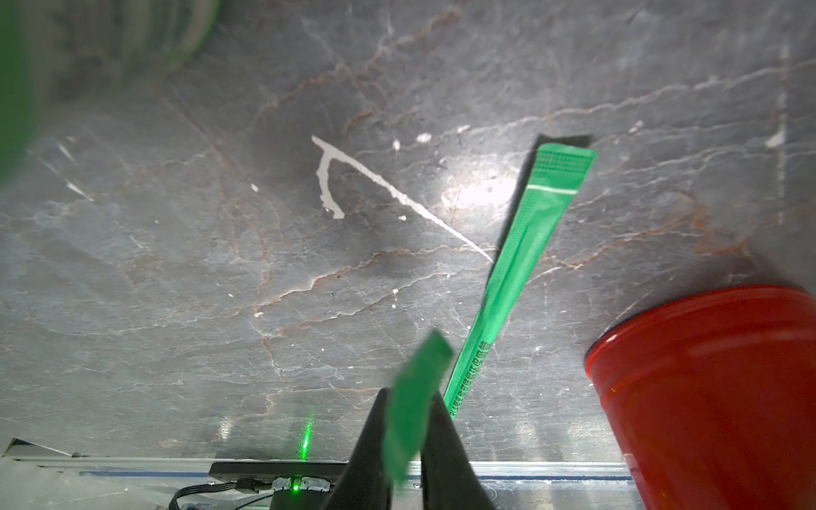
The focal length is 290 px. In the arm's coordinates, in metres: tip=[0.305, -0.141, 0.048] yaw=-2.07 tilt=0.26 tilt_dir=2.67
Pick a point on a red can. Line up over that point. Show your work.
Red can: at (701, 374)
Where the gripper would land: (406, 311)
Gap right in the picture ~ 0.101 m
Gap up in the picture ~ 0.004 m
Picture right, in the arm's axes = (cos(yaw), sin(yaw)) = (cos(-2.07), sin(-2.07)) = (-0.479, -0.878)
Picture up, in the arm's axes = (-sin(yaw), cos(yaw)) = (0.878, -0.479)
Move = gap right * picture right + gap up * picture up = 0.101 * (-0.479, -0.878) + 0.004 * (0.878, -0.479) = (-0.045, -0.091) m
New position = tip + move = (0.305, -0.141) + (-0.045, -0.091) = (0.260, -0.232) m
Distance to move = sqrt((-0.045)**2 + (-0.091)**2) = 0.102 m
Already lined up (within 0.02 m)? 0.102 >= 0.02, so no
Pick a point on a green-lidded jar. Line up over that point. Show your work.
Green-lidded jar: at (77, 48)
Where the gripper would land: (406, 311)
Gap right in the picture ~ -0.069 m
Gap up in the picture ~ 0.090 m
Picture right, in the arm's axes = (cos(yaw), sin(yaw)) = (cos(-2.07), sin(-2.07)) = (-0.479, -0.878)
Picture up, in the arm's axes = (-sin(yaw), cos(yaw)) = (0.878, -0.479)
Move = gap right * picture right + gap up * picture up = -0.069 * (-0.479, -0.878) + 0.090 * (0.878, -0.479) = (0.112, 0.017) m
New position = tip + move = (0.305, -0.141) + (0.112, 0.017) = (0.417, -0.124) m
Distance to move = sqrt(0.112**2 + 0.017**2) = 0.113 m
Already lined up (within 0.02 m)? 0.113 >= 0.02, so no
